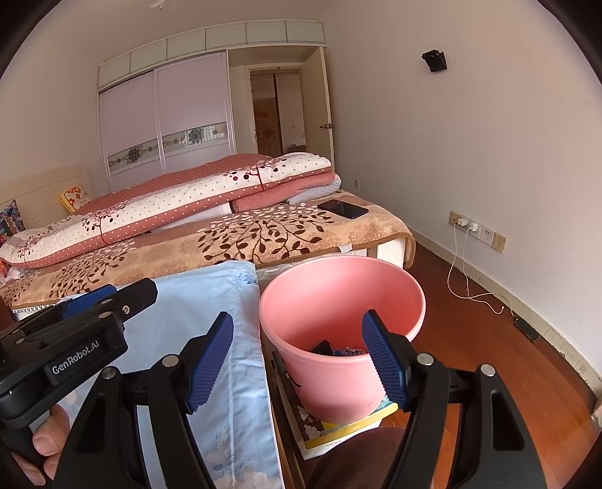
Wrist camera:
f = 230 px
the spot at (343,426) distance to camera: 1.1 feet
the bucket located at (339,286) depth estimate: 1.3 feet
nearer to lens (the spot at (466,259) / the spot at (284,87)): The spot at (466,259)
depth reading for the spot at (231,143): 7.7 feet
